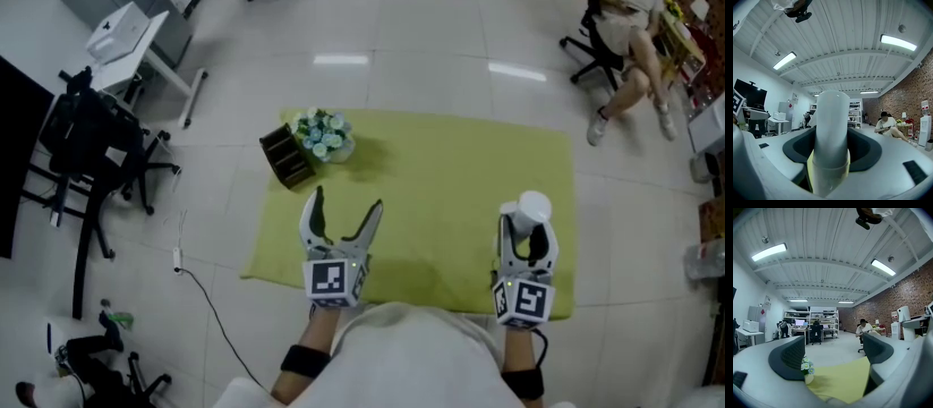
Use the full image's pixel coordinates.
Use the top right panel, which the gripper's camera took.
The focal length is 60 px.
* **more distant of pixel <882, 121> / pixel <802, 74>:** Pixel <802, 74>.
* **pixel <804, 64> distance from viewpoint:** 178 cm.
* **pixel <841, 62> z distance from camera:** 190 cm.
* **pixel <802, 74> distance from pixel <804, 64>:** 95 cm.
* **lens-to-pixel <875, 53> distance:** 122 cm.
* **which nearer pixel <831, 80> or pixel <815, 50>:** Pixel <815, 50>.
